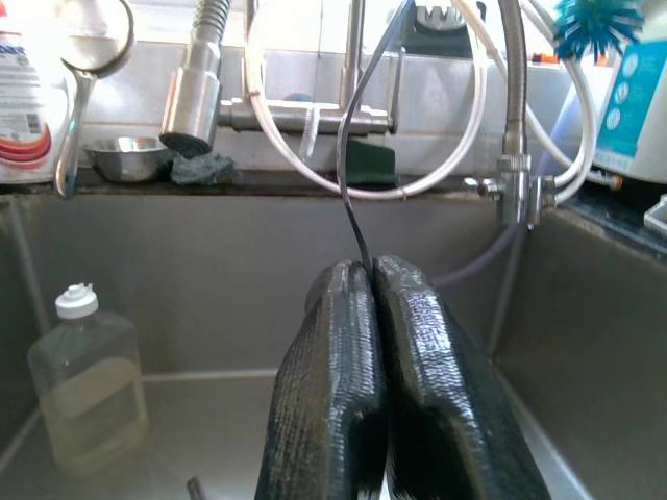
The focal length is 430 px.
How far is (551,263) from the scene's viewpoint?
0.394m

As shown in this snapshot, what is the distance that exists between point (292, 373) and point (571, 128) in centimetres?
47.3

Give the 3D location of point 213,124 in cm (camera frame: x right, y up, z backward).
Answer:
(-5.5, 5.5, -18.7)

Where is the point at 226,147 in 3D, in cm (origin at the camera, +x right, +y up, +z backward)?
(-10.9, 10.0, -42.0)

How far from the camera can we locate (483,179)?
0.308 meters

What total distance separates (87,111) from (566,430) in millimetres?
542

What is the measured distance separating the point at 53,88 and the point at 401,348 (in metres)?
0.415

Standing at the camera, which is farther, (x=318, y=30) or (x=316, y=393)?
(x=318, y=30)

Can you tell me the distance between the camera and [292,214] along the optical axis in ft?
1.323

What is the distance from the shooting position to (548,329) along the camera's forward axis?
39.9cm

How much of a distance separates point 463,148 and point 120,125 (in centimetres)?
34.4

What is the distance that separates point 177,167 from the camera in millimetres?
389

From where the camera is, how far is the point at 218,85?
190 millimetres

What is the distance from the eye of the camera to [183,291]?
0.418 metres

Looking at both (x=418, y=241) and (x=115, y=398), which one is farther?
(x=418, y=241)

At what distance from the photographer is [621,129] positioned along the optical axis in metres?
0.391

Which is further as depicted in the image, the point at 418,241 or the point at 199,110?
the point at 418,241
